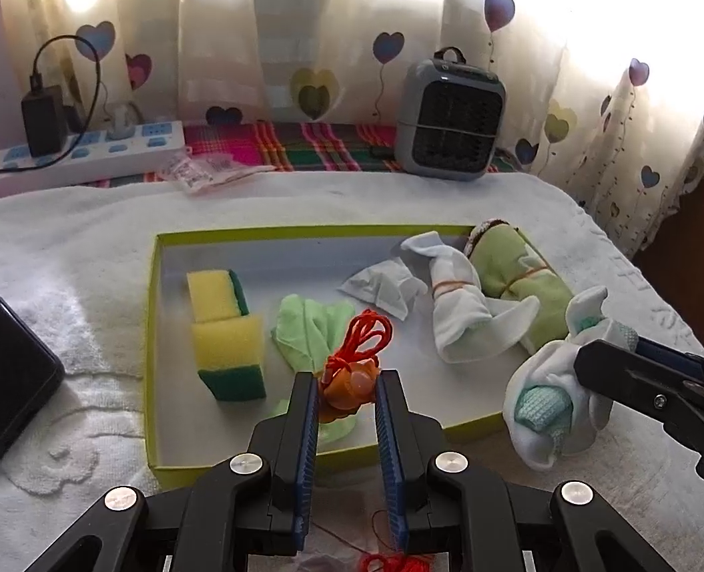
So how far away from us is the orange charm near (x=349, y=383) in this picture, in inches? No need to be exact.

5 inches

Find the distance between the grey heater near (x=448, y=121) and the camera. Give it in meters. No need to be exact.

0.40 meters

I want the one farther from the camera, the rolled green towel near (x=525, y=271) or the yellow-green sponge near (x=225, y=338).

the rolled green towel

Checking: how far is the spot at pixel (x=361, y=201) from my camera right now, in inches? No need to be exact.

15 inches

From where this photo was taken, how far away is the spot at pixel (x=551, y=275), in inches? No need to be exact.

10 inches

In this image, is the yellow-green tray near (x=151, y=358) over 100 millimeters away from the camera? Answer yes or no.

yes

